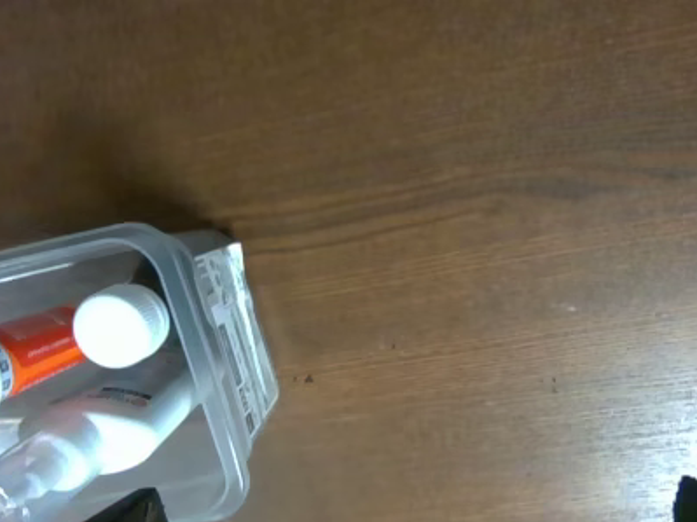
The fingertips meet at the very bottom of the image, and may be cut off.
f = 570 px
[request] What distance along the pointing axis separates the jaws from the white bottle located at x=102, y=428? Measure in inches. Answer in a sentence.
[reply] The forward offset of the white bottle located at x=102, y=428 from the gripper's fingertips along the approach axis is 4.9 in.
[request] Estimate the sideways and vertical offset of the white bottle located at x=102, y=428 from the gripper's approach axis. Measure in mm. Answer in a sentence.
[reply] To line the gripper up with the white bottle located at x=102, y=428 in its own frame, it should move 127 mm to the left and 73 mm down.
